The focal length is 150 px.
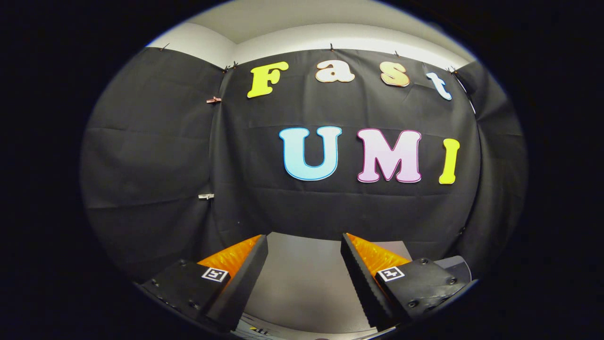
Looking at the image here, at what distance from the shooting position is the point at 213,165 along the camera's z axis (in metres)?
0.801

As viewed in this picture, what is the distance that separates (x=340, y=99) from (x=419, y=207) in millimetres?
728

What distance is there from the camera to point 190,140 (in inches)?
28.00

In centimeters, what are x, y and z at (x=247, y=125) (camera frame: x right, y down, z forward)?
(-31.9, -29.4, 75.2)

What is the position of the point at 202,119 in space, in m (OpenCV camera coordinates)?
(-0.700, -0.412, 0.779)

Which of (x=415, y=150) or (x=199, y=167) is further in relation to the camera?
(x=199, y=167)

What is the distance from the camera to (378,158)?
2.050 ft

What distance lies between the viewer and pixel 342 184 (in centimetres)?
66.4

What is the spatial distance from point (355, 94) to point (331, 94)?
11.9 cm

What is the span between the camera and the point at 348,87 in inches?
24.87

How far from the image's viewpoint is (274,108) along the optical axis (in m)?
0.715

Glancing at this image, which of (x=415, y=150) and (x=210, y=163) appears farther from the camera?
(x=210, y=163)

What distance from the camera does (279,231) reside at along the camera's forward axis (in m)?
0.742

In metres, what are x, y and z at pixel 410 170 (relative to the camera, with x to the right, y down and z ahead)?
(0.487, -0.013, 0.591)

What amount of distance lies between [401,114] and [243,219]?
107.0 centimetres

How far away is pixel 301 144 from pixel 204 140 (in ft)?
2.145

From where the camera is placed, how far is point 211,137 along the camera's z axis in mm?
822

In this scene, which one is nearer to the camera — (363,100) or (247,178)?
(363,100)

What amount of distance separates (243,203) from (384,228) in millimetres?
754

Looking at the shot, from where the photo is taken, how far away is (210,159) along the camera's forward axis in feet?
2.643

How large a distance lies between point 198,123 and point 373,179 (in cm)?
109.7
